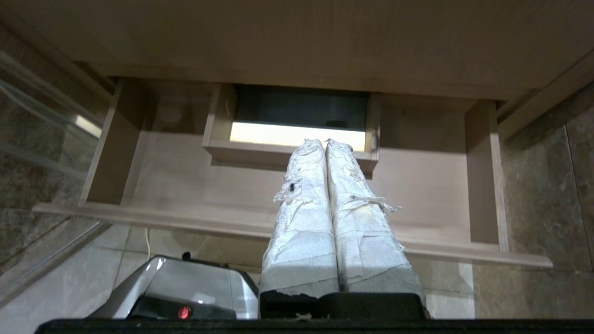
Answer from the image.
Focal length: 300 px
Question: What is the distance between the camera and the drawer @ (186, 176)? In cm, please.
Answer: It's 77.5cm away.

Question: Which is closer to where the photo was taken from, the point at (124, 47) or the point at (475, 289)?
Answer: The point at (124, 47) sits closer.

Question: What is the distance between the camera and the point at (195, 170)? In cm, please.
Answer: Roughly 77.7cm from the viewpoint.

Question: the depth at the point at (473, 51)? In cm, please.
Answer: Roughly 48.3cm from the viewpoint.

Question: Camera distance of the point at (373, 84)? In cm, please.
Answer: That's 60.7cm.

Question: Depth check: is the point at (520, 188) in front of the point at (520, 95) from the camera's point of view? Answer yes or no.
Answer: No

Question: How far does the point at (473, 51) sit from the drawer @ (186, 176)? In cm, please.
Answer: About 67.9cm.

